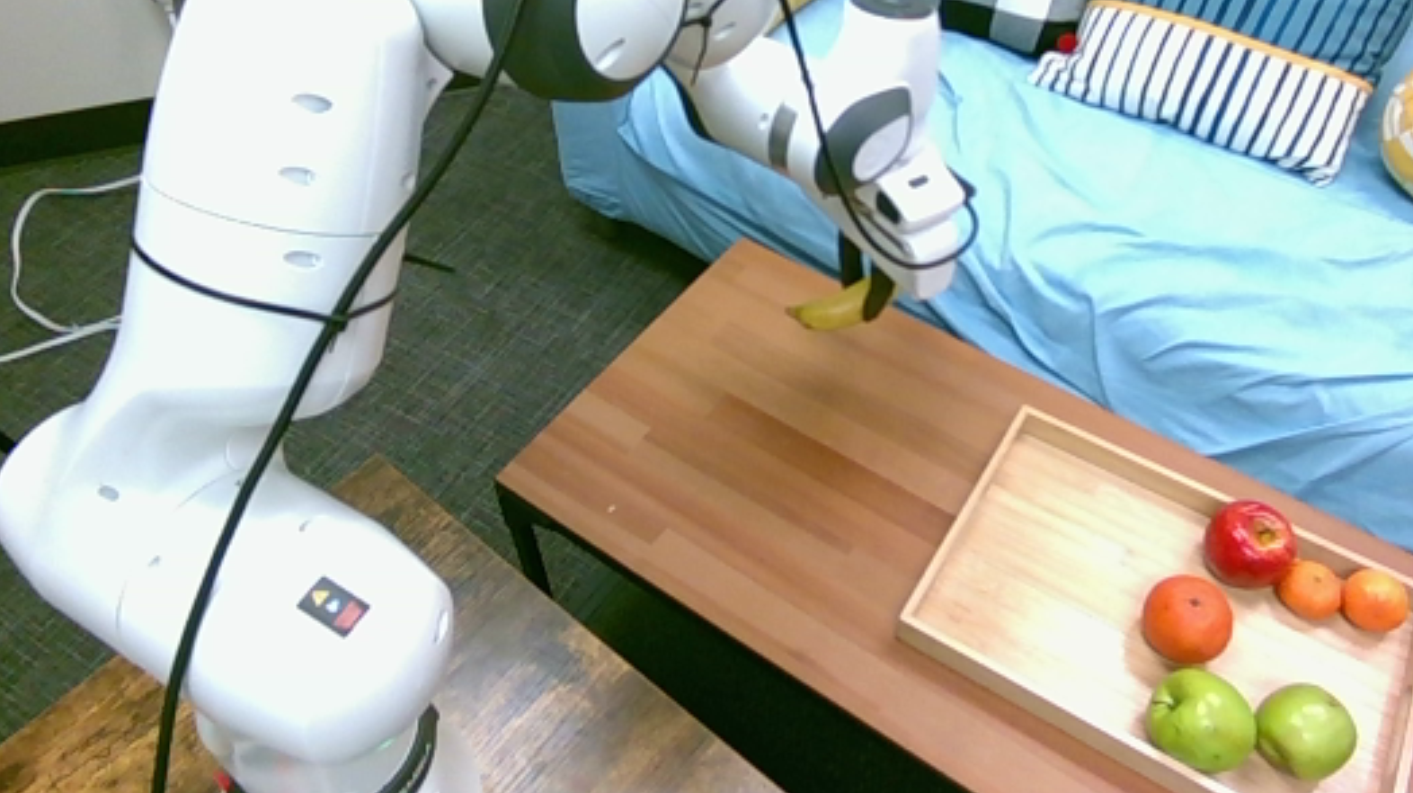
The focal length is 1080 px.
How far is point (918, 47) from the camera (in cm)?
86.0
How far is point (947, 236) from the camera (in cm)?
95.1
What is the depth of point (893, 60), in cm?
85.1
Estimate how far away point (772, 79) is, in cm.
85.7
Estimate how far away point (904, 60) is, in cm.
85.7
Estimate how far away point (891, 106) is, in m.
0.84
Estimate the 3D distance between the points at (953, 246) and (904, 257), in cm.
4.4
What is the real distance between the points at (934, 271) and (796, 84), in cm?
22.3
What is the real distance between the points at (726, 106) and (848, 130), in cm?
10.7
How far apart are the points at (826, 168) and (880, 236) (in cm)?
17.9
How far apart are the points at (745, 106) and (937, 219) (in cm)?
20.1
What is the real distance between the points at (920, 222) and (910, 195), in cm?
2.5
